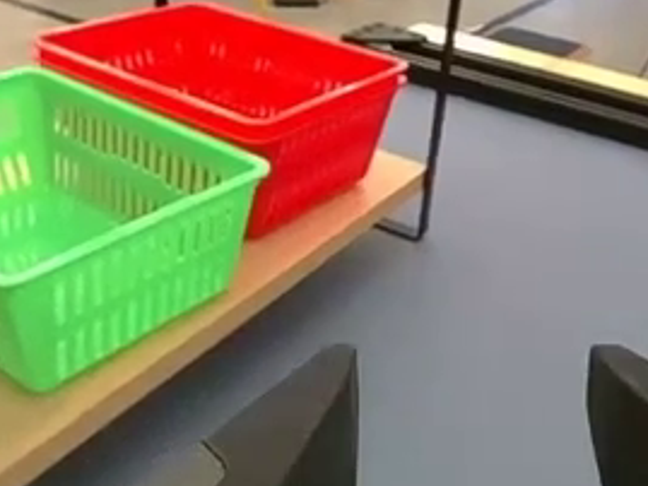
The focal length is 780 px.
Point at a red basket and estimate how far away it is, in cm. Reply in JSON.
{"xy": [203, 78], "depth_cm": 44.7}
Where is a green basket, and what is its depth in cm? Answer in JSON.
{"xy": [10, 172], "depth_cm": 36.9}
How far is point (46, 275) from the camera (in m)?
0.232
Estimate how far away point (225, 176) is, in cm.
30.9
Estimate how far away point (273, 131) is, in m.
0.322
